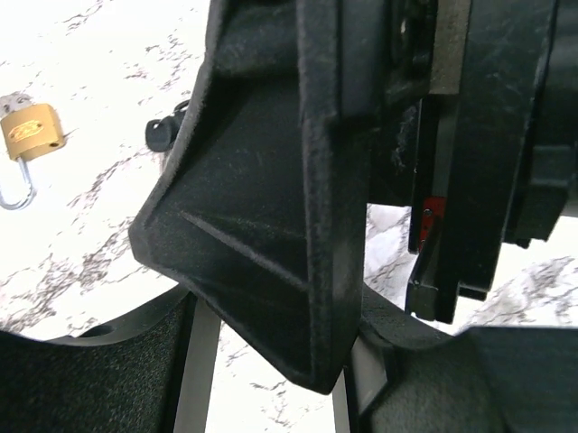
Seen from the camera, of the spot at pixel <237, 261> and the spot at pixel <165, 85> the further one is the spot at pixel <165, 85>.
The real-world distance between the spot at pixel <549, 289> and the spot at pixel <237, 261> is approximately 31.2 cm.
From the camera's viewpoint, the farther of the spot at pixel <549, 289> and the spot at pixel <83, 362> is the spot at pixel <549, 289>.
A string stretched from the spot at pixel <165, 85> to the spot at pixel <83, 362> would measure 33.2 cm.
